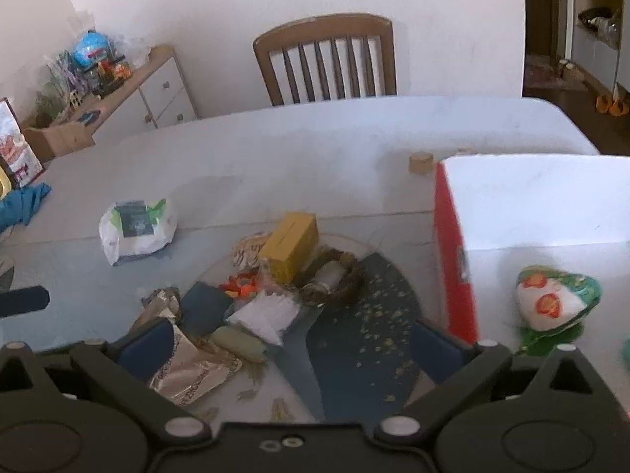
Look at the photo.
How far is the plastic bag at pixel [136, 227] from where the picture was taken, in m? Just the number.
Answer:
0.43
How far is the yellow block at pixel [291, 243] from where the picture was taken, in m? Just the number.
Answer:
0.34
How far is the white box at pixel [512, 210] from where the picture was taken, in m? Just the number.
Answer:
0.29
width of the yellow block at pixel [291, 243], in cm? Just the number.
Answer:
4
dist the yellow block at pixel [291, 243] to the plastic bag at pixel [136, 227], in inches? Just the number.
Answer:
9
